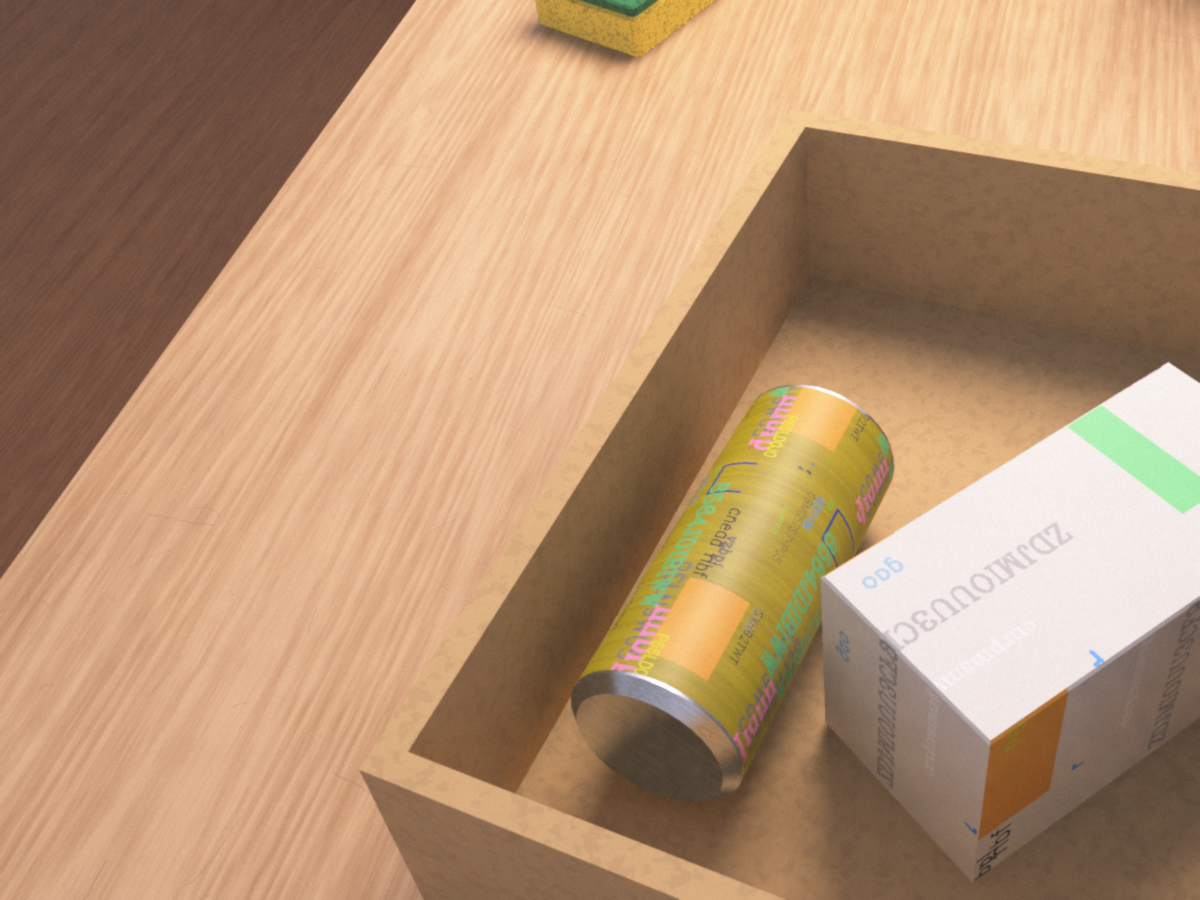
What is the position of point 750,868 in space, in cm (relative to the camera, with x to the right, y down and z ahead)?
(4.3, 11.9, 39.8)

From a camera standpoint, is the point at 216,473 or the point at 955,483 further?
the point at 216,473

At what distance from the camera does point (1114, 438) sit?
39.3 cm

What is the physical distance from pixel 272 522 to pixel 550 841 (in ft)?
0.74

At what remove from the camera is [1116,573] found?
0.36 metres

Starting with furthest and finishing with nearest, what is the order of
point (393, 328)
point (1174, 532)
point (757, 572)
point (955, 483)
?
point (393, 328) → point (955, 483) → point (757, 572) → point (1174, 532)

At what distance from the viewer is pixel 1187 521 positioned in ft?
1.22

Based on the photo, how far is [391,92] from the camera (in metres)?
0.71

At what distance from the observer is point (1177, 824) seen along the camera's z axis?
0.39m

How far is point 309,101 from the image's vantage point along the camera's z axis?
6.328ft

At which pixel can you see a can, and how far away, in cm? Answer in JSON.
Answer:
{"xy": [734, 597], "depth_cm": 39.2}

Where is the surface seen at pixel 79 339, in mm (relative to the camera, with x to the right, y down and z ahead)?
(-608, -129, 1637)

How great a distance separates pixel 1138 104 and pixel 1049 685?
373mm

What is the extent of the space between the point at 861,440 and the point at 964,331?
117 millimetres

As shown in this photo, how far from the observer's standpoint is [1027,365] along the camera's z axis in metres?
0.52

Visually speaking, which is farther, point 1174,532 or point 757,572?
point 757,572

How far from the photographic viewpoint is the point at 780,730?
427mm

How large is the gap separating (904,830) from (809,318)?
220 millimetres
